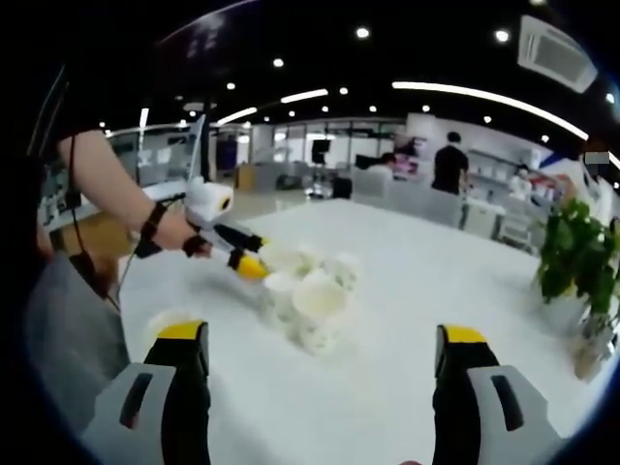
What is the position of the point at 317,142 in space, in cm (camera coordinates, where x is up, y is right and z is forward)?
(223.1, -6.5, 458.3)

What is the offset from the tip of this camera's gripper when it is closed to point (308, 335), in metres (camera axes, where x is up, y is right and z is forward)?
(-0.069, -0.026, 0.108)

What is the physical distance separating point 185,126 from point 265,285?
260.82 inches

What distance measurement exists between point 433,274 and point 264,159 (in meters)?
5.998

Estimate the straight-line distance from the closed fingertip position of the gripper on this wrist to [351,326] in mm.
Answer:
204

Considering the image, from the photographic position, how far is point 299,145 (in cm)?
558.1

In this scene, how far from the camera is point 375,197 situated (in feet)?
7.396

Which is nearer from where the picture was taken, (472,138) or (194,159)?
(194,159)

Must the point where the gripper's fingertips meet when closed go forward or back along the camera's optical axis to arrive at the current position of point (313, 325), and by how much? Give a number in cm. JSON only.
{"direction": "forward", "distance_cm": 9.5}

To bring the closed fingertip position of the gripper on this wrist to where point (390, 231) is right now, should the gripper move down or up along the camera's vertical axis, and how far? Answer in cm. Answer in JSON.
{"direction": "up", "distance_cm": 7.4}

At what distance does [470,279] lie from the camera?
1.448ft

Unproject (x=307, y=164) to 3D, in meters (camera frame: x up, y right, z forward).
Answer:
(2.087, -0.360, 5.732)

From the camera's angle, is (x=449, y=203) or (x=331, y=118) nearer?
(x=449, y=203)

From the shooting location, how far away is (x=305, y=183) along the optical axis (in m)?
5.819

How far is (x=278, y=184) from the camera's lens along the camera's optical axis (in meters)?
5.454

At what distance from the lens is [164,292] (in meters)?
0.316

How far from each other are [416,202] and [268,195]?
449.8 centimetres

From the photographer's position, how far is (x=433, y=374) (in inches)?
8.10

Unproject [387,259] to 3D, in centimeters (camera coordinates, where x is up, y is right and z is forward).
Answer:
(-6.4, 18.6, 54.1)

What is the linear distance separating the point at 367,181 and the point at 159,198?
7.078 ft

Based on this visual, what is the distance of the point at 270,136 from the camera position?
213.79 inches

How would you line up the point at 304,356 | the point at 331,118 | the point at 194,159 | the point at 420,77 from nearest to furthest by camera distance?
the point at 304,356, the point at 194,159, the point at 420,77, the point at 331,118

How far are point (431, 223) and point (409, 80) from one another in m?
3.326

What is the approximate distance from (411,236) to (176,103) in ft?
18.817

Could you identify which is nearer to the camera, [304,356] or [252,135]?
[304,356]

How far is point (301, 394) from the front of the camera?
18.8cm

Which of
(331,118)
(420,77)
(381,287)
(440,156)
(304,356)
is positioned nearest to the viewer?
(304,356)
